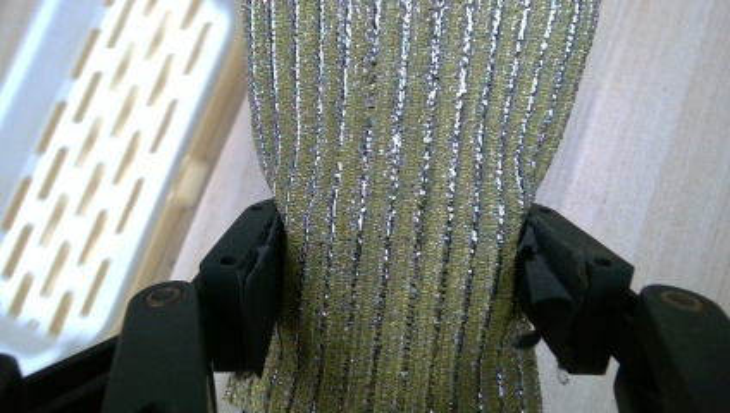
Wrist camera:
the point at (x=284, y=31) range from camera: 8.0 cm.
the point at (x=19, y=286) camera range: 13.8 cm.
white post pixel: Can't see any white post.
